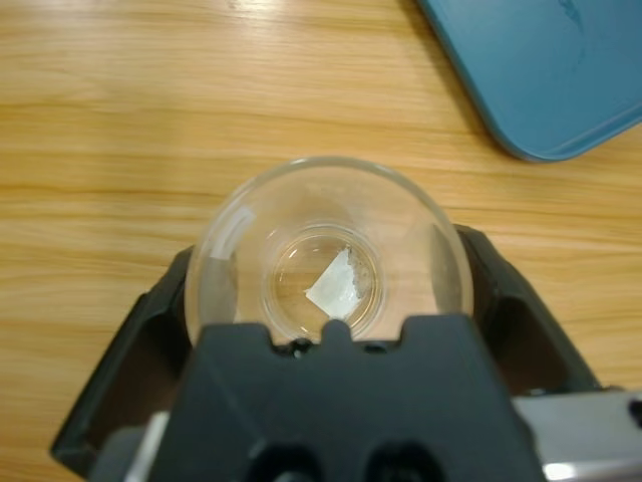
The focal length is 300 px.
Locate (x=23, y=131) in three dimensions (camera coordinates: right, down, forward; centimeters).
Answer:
(-16.4, -7.0, 15.4)

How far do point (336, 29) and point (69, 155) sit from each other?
15.9 cm

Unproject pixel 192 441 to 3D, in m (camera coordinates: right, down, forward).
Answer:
(-0.019, 0.026, 0.042)

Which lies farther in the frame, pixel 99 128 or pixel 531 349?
pixel 99 128

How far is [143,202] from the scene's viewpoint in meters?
0.156

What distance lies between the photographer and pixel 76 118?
0.156 meters

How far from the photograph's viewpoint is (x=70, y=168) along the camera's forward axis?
6.09 inches

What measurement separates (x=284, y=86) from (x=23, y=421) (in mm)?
224

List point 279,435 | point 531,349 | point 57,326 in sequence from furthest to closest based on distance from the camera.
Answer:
point 57,326 → point 531,349 → point 279,435

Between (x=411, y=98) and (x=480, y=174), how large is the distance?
56mm

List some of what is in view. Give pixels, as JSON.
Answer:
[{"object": "glass", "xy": [326, 206]}]

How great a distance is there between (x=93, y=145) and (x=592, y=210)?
0.275m

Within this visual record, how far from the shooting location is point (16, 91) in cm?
15.5

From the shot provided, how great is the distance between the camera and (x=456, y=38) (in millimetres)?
165

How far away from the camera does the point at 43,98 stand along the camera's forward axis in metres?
0.156

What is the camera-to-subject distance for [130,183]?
15.6cm

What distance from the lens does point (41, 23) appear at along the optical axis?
157 millimetres

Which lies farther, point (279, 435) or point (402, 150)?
point (402, 150)
